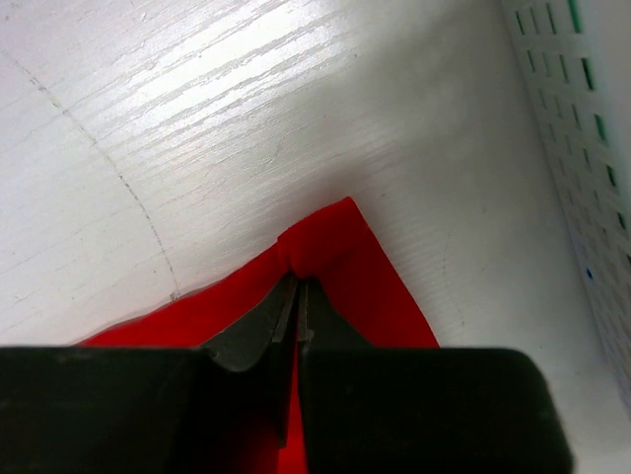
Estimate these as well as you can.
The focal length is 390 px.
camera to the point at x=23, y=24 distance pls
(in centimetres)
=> It's roughly 12.5 cm from the lens.
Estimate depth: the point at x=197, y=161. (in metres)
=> 0.138 m from the camera.
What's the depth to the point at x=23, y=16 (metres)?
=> It's about 0.124 m away.
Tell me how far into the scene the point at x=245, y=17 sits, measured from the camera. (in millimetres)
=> Close to 123 mm.
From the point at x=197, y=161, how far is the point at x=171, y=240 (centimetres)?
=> Approximately 3.3 cm.
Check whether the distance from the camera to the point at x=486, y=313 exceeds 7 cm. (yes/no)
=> yes
